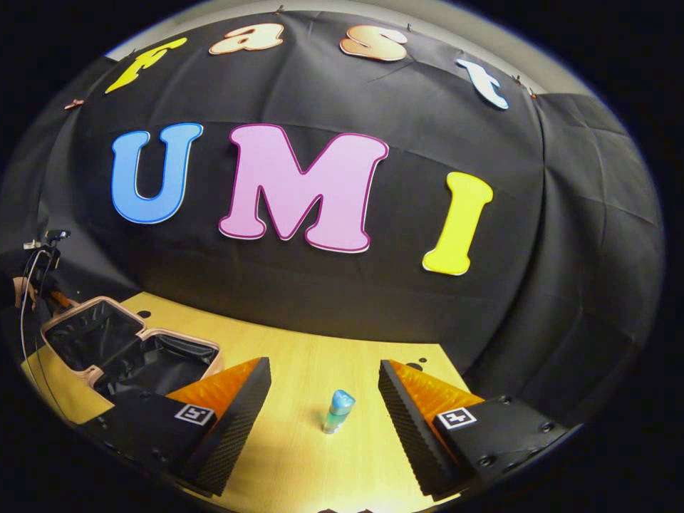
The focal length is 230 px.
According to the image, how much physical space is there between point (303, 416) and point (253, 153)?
0.66 meters

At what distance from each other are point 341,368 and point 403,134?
2.266 ft

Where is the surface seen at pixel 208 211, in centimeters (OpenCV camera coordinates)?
(-33.0, -13.0, 48.7)

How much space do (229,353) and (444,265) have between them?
63.6cm

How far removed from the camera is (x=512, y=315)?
0.63 meters

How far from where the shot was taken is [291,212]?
1.638ft

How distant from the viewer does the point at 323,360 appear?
56.0 centimetres

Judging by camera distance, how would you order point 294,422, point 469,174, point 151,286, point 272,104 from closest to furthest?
point 294,422
point 272,104
point 469,174
point 151,286

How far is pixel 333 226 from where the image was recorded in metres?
0.52

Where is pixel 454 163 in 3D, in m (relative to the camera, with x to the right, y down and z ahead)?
(0.295, -0.271, 0.490)

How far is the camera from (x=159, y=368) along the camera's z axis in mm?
340

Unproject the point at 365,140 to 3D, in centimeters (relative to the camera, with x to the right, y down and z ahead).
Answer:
(6.0, -30.1, 45.8)

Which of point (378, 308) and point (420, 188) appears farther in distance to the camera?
point (378, 308)

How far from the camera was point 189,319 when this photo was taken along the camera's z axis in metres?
0.59

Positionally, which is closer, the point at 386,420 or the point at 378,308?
the point at 386,420

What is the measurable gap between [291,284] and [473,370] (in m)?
0.82

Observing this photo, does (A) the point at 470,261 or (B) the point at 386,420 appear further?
(A) the point at 470,261

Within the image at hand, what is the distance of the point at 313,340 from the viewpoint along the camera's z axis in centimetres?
64.7

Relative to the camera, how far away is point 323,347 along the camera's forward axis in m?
0.62

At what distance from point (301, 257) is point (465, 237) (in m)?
0.44

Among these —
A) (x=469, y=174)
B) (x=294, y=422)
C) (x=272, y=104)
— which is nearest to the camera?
(x=294, y=422)

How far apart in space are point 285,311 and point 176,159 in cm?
57.3

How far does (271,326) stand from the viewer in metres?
0.66
